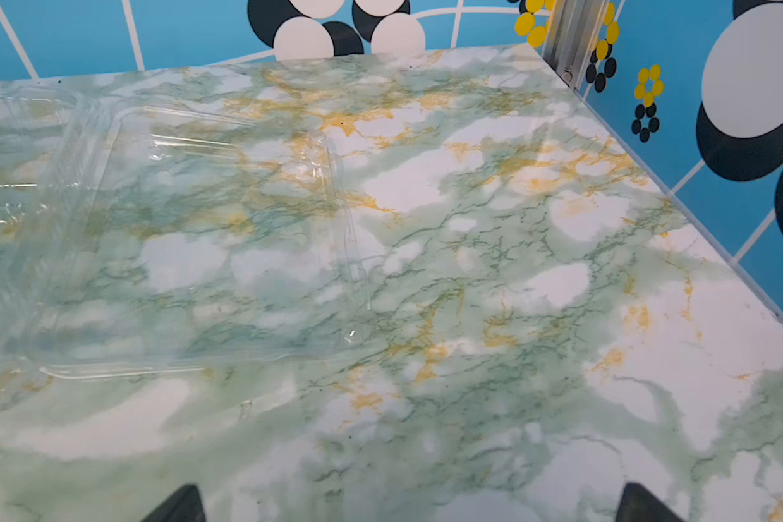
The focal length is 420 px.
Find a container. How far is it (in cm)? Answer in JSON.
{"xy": [200, 265], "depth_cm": 23.2}
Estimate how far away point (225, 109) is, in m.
0.34
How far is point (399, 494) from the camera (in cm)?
16.5
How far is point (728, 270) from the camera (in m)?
0.25
